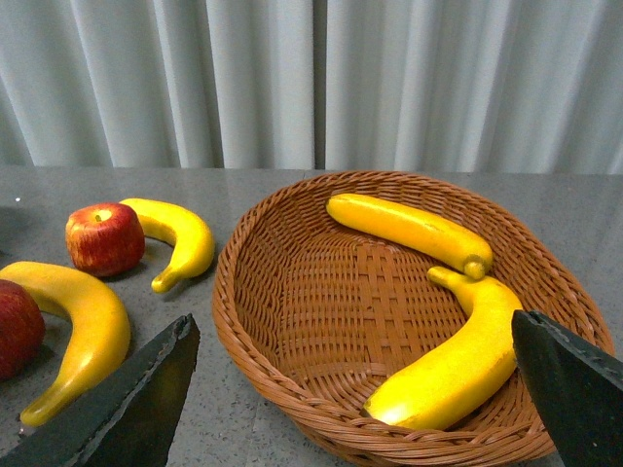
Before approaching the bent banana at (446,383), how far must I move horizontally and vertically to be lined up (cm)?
right: 7; down: 11
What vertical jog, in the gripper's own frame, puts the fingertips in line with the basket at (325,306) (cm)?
down: 14
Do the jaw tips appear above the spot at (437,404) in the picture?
yes
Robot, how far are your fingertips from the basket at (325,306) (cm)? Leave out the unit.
23
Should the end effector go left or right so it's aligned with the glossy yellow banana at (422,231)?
right
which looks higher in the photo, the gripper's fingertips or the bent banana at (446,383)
the gripper's fingertips
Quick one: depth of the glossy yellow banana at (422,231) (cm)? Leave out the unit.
37
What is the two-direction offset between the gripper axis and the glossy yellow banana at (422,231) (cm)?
right: 10; down: 11
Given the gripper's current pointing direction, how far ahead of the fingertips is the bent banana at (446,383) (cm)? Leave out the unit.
7
